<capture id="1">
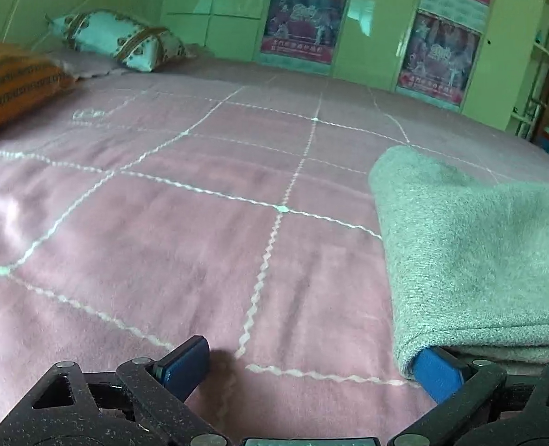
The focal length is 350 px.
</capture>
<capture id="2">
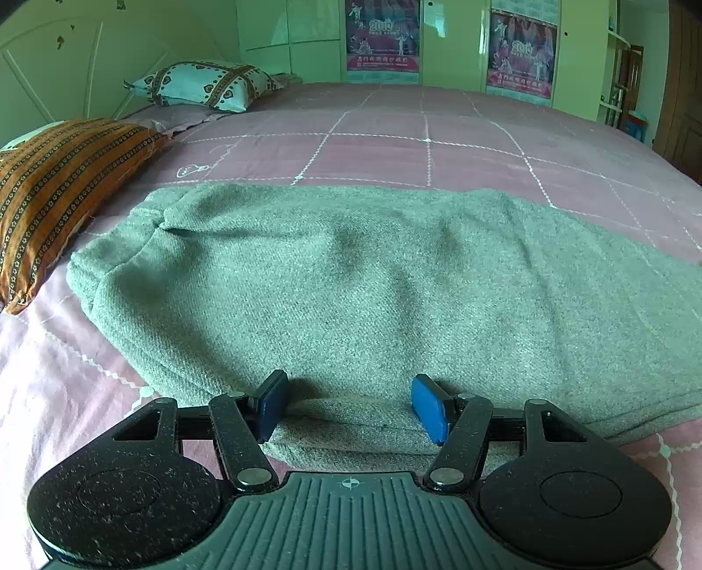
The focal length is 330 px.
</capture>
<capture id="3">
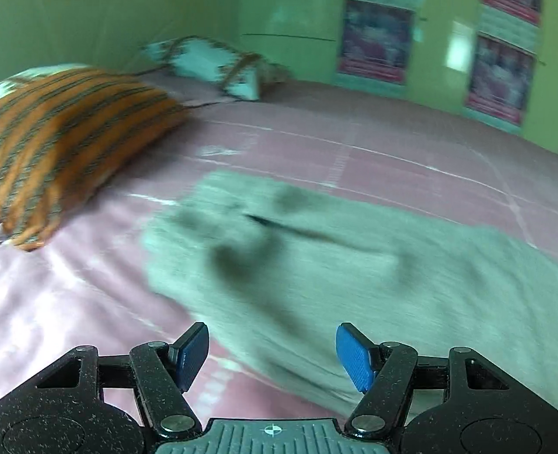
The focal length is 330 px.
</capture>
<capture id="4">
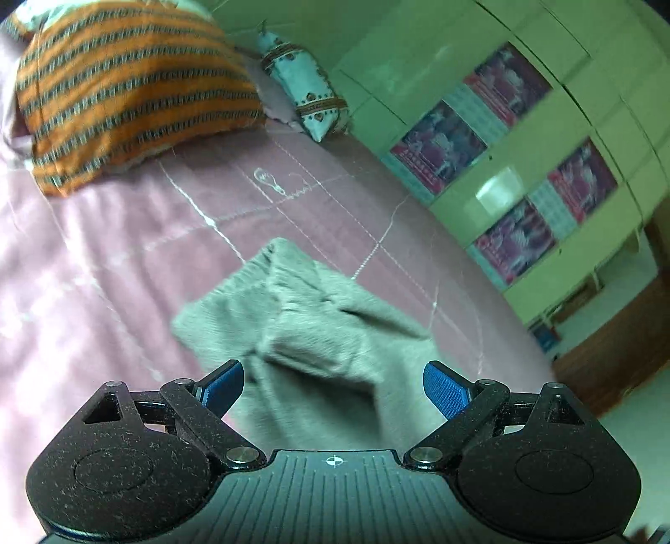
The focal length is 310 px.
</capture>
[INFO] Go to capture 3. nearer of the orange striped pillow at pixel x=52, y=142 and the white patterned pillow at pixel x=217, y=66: The orange striped pillow
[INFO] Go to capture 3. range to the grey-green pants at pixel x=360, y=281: 22.3 centimeters
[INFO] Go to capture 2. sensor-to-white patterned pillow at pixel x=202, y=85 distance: 59.1 centimeters
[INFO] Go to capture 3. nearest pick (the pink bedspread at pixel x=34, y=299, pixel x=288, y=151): The pink bedspread at pixel x=34, y=299
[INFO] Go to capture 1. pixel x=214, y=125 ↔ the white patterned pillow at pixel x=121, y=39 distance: 51.1 centimeters
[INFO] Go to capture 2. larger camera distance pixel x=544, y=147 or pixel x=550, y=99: Pixel x=550, y=99
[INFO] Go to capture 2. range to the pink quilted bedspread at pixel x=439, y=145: 39.9 centimeters
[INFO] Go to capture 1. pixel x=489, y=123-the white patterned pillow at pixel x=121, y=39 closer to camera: The white patterned pillow at pixel x=121, y=39
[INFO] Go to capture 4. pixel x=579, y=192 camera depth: 136.9 centimeters
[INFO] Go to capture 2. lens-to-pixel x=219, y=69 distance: 61.4 centimeters
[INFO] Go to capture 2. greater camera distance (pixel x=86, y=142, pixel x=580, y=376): Pixel x=86, y=142
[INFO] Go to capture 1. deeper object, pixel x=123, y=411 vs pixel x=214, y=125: Pixel x=214, y=125
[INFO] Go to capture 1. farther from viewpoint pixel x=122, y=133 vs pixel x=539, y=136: Pixel x=539, y=136
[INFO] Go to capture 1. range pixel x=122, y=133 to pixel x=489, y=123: 188.1 centimeters
